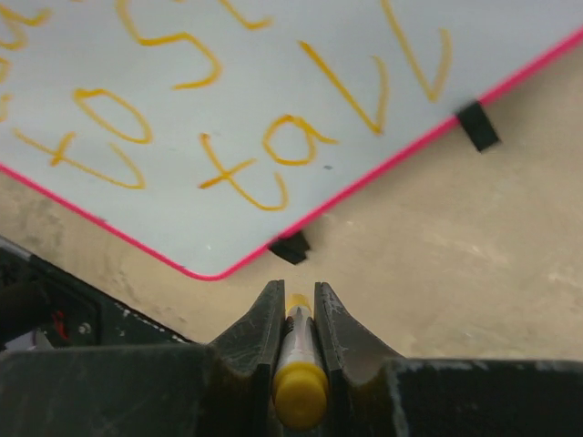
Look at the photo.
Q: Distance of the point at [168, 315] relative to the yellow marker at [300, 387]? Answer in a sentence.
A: I'd say 14.5in.
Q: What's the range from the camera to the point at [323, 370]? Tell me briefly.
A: About 3.1in from the camera.
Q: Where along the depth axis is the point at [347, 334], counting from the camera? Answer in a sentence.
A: The point at [347, 334] sits about 3.6in away.
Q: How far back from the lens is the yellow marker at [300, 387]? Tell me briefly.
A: Close to 2.9in.
